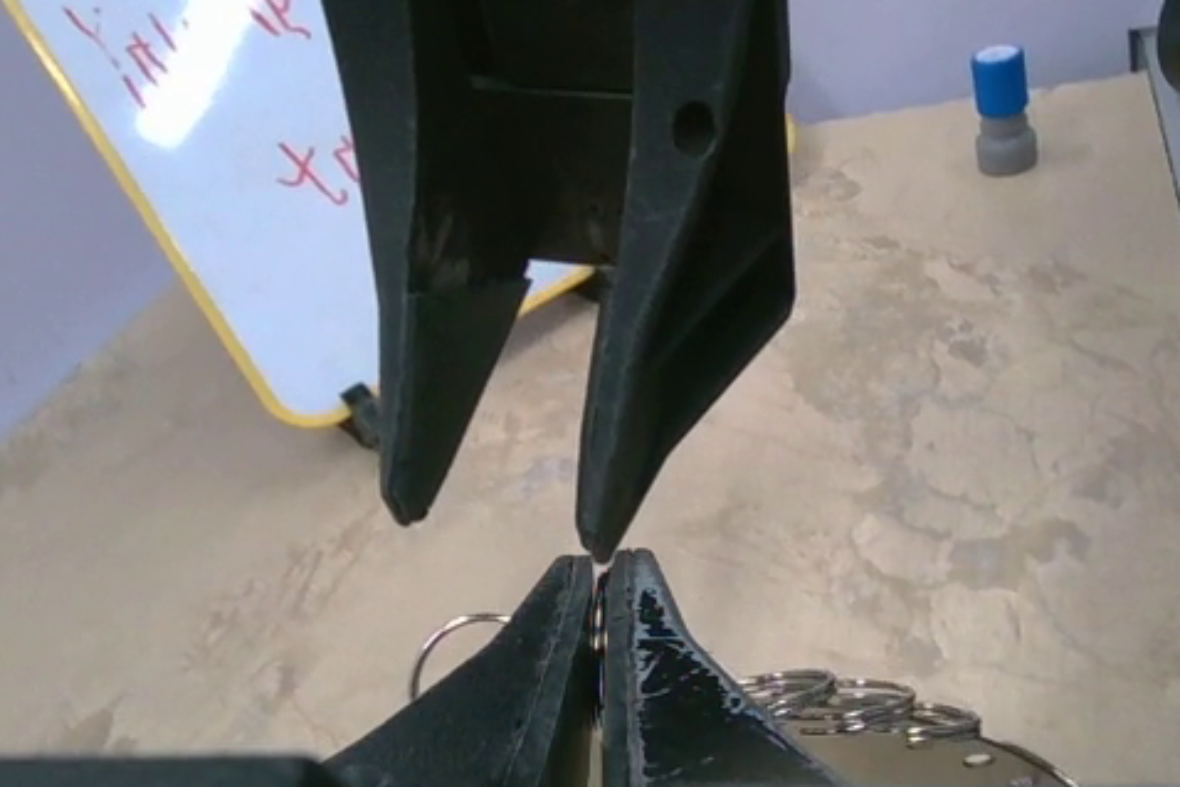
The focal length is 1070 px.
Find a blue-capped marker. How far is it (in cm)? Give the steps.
Pixel: (1005, 149)
Edges: (1002, 45), (1007, 173)
Size in the image = √((1007 − 1002)² + (173 − 45)²) = 128 px
Actual size ≈ 6.8 cm
Depth = focal length × actual size ÷ size in the image = 1070 × 6.8 ÷ 128 = 56.8 cm
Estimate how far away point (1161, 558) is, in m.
0.349
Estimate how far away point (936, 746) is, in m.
0.307
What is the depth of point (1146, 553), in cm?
35.2
